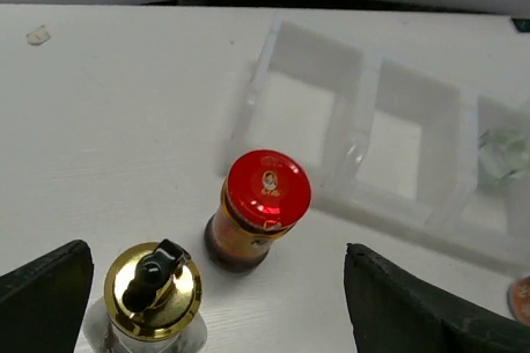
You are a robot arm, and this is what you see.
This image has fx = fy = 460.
Operator: The red-lidded dark jar at (x=265, y=196) — how far ahead of the fingertips along the approach axis?
(A) 29.1 centimeters (B) 61.9 centimeters (C) 6.4 centimeters (D) 13.7 centimeters
Robot: D
Operator: left/right distance from the fingertips to the red-lidded dark jar at (x=265, y=196)
(A) left by 2.9 centimeters (B) right by 2.9 centimeters
Robot: B
